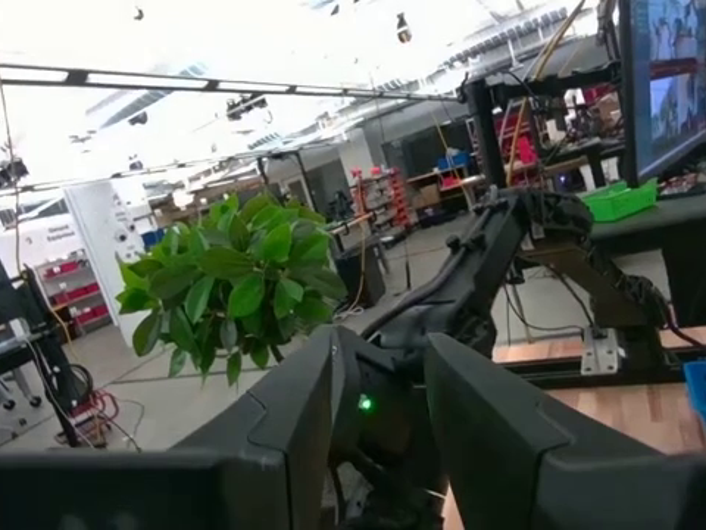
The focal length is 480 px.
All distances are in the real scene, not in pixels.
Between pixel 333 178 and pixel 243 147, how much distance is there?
1.12 m

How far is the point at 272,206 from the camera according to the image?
45.9 centimetres

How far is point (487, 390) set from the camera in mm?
76

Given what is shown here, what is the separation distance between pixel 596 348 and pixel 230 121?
5.35 m

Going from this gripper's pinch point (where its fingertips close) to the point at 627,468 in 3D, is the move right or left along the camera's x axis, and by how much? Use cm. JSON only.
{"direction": "right", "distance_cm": 1.9}

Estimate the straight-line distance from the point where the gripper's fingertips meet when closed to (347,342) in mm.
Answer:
194

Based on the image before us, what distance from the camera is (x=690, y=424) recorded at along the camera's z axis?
0.63 metres

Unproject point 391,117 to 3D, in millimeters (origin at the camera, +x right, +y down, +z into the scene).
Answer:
(451, -1729, 5616)

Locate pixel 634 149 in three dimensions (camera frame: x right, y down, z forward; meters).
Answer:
(0.529, -0.217, 0.911)

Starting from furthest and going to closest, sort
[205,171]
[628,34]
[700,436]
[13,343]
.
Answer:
[205,171] > [13,343] > [628,34] > [700,436]

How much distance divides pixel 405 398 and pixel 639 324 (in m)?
0.57

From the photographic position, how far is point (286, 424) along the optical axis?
6.4 centimetres

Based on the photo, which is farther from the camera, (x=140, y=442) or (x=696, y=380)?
(x=140, y=442)

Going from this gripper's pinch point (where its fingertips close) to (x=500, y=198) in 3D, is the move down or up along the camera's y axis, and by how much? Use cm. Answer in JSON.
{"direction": "up", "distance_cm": 8.2}

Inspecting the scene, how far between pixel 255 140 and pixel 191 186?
91.9cm

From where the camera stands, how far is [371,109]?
5.61 m

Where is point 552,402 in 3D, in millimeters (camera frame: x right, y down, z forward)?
(30, 21, 72)

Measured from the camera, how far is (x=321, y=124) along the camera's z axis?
5.62 m

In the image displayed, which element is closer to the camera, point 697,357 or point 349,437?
point 349,437

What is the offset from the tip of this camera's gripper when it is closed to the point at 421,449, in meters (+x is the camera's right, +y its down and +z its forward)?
(0.036, 0.096, 0.189)

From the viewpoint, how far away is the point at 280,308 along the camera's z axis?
1.357ft

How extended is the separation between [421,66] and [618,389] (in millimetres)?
5314

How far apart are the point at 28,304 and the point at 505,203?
12.978 ft

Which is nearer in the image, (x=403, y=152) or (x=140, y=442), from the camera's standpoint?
(x=140, y=442)

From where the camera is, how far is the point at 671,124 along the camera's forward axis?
109.4 cm

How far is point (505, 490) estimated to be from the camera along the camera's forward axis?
0.220ft

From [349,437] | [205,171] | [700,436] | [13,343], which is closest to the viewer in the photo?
[349,437]
